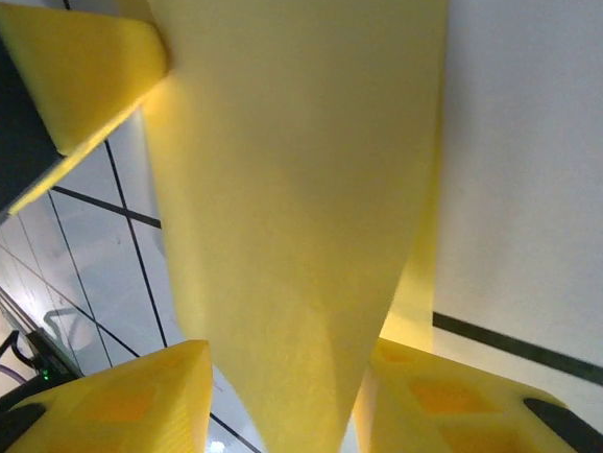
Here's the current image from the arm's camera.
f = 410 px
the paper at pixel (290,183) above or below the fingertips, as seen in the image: Above.
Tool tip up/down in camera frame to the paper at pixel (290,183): Up.
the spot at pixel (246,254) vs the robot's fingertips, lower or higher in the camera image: Higher.
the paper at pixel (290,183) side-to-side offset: Right: 0.3 cm.
